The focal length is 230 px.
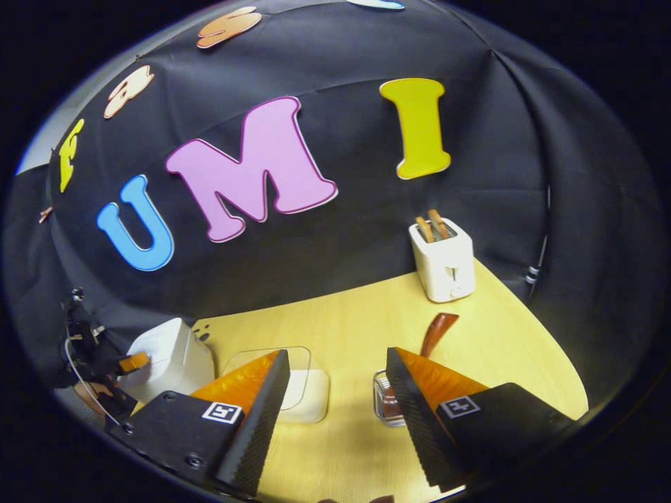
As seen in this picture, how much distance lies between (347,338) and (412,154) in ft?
1.749

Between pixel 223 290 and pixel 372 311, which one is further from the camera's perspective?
pixel 223 290

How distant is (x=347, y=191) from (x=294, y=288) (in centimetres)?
38.0

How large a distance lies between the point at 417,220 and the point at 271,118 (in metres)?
0.466

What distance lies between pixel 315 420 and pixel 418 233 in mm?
543

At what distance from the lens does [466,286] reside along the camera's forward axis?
461mm

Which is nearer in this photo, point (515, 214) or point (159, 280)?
point (515, 214)

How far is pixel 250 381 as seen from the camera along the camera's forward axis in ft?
0.317

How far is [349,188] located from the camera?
20.34 inches

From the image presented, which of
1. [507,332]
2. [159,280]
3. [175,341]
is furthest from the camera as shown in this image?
[159,280]

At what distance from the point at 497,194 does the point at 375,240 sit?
0.403 meters

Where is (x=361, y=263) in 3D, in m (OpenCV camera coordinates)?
(0.076, 0.041, 0.663)

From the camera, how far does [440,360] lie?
34.7cm

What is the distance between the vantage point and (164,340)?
416 millimetres

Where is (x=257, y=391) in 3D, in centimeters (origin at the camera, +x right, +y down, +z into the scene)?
(-3.9, 7.9, 8.7)

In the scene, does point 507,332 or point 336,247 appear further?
point 336,247

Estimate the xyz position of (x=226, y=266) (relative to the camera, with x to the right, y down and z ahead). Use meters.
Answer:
(-0.321, 0.049, 0.610)

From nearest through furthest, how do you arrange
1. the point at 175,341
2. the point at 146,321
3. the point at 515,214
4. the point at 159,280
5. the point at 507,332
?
the point at 507,332, the point at 175,341, the point at 515,214, the point at 159,280, the point at 146,321

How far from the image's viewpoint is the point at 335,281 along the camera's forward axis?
69.3 centimetres

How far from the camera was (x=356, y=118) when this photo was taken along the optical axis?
0.416 m

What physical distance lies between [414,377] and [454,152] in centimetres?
59.3

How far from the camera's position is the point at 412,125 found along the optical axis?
0.429 m

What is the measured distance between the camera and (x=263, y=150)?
0.430 m
